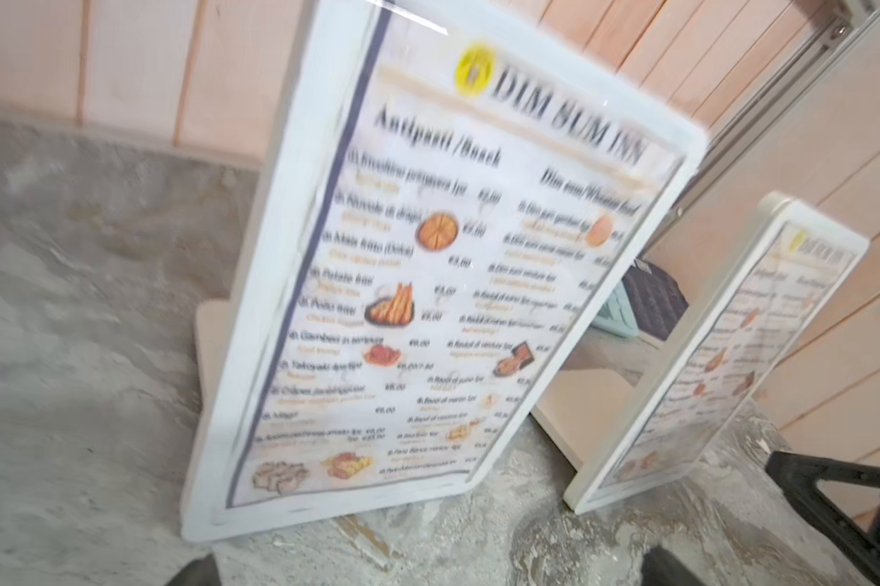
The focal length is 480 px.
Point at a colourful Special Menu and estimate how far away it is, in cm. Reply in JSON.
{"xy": [796, 273], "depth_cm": 28.7}
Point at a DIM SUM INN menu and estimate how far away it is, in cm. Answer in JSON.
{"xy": [490, 194], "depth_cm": 16.0}
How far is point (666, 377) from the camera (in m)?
0.270
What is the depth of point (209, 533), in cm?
20.1
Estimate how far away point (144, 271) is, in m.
0.277
